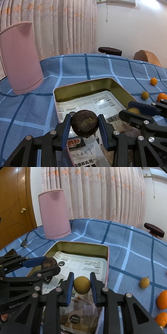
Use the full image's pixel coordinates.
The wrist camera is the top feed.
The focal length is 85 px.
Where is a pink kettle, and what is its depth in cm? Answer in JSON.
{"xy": [20, 57], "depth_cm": 17.3}
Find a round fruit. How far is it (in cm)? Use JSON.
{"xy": [84, 123], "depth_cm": 10.5}
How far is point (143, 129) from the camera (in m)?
0.07
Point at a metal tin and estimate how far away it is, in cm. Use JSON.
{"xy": [118, 84], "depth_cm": 18.7}
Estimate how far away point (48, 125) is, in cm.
15.4
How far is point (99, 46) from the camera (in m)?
2.26
